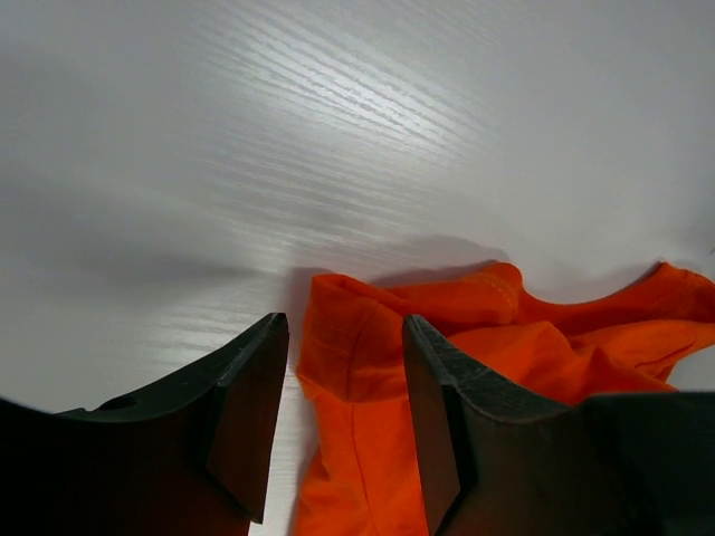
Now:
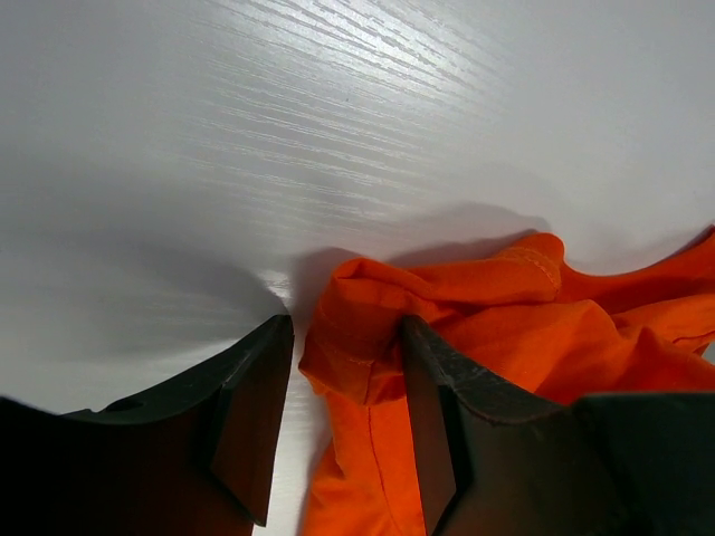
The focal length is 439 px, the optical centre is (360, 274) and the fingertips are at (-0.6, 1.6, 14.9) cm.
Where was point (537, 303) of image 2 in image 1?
[499, 324]
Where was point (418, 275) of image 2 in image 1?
[391, 292]
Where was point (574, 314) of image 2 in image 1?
[532, 333]
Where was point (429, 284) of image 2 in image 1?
[401, 300]
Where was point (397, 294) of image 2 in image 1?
[376, 306]
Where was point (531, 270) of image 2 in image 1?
[490, 292]
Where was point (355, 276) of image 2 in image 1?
[339, 288]
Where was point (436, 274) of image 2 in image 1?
[407, 292]
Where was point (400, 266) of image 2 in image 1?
[376, 285]
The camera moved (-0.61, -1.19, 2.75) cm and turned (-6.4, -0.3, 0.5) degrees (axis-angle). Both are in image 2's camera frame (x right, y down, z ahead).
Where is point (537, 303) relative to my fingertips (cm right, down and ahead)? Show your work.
In image 1: (499, 324)
Lens distortion: small
With the camera's turn undone = (499, 324) rotated by (6.4, 0.3, -0.5) degrees = (501, 274)
Parallax in x = 501 - 537 = -36 px
Pixels from centre = 501 - 360 = 141 px
Depth = (focal length * move right - pixels from centre * move ahead) / parallax = (439 * (-0.61) - 141 * 2.75) / (-36) = (-267.79 - 387.75) / (-36) = -655.54 / (-36) = 18.2 cm
Right of the camera = (x - centre x) * depth / focal length = (537 - 360) * 18.2 / 439 = 7.3 cm
Down from the camera = (y - centre y) * depth / focal length = (303 - 274) * 18.2 / 439 = 1.2 cm
Offset = (right, down, depth) - fingertips = (7.3, 1.2, 18.2) - (-0.6, 1.6, 14.9) = (7.9, -0.4, 3.3) cm
Between the fingers? no
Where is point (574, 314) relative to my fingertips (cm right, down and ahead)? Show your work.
In image 1: (532, 333)
Lens distortion: small
With the camera's turn undone = (532, 333) rotated by (6.4, 0.3, -0.5) degrees = (533, 282)
Parallax in x = 533 - 574 = -41 px
Pixels from centre = 533 - 360 = 173 px
Depth = (focal length * move right - pixels from centre * move ahead) / parallax = (439 * (-0.61) - 173 * 2.75) / (-41) = (-267.79 - 475.75) / (-41) = -743.54 / (-41) = 18.1 cm
Right of the camera = (x - centre x) * depth / focal length = (574 - 360) * 18.1 / 439 = 8.8 cm
Down from the camera = (y - centre y) * depth / focal length = (314 - 274) * 18.1 / 439 = 1.6 cm
Offset = (right, down, depth) - fingertips = (8.8, 1.6, 18.1) - (-0.6, 1.6, 14.9) = (9.4, 0.0, 3.2) cm
Between the fingers? no
